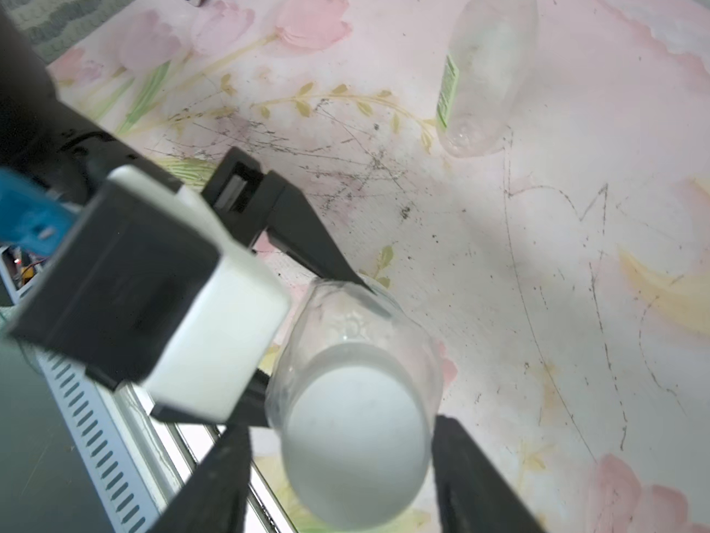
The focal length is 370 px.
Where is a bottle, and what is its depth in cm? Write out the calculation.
Position in the image: (497, 24)
Opposite edges: (452, 35), (533, 55)
Span in pixels = sqrt((533 - 452)**2 + (55 - 35)**2) = 83 px
Real span ~ 6.7 cm
Depth = focal length * real span / span in pixels = 370 * 6.7 / 83 = 29.9 cm
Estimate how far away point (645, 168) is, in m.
0.391
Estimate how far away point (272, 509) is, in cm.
33.1
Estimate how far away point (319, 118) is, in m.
0.461
